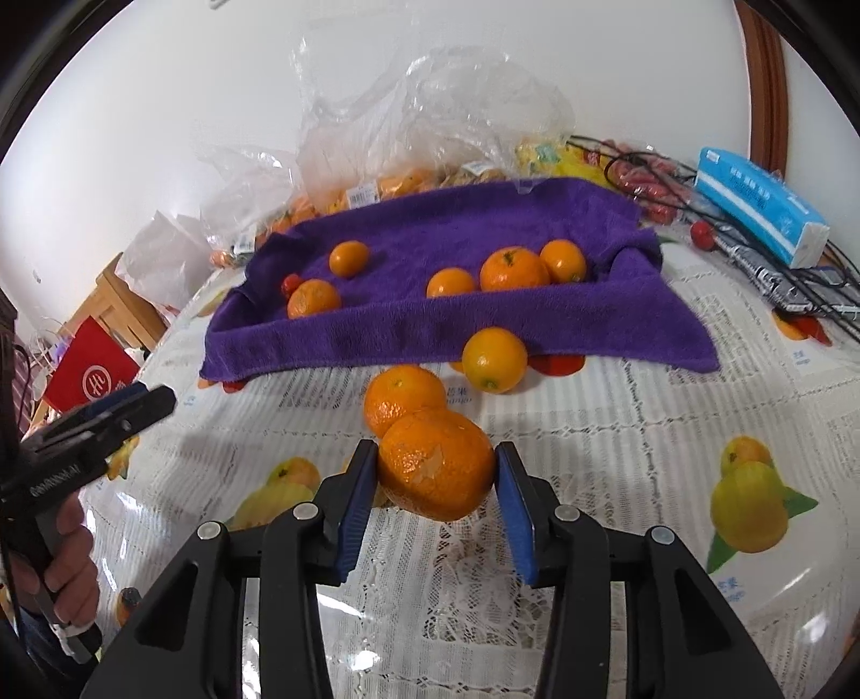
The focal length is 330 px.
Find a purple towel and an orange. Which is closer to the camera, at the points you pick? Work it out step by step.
Purple towel: at (622, 312), depth ≈ 15.6 cm
Orange: at (437, 462), depth ≈ 10.0 cm
Depths: 10.0 < 15.6
Closer to the camera: orange
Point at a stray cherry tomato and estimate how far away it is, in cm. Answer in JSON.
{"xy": [700, 232], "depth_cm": 21.4}
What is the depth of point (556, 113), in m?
0.287
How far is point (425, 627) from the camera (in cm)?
10.1
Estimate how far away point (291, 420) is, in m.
0.197
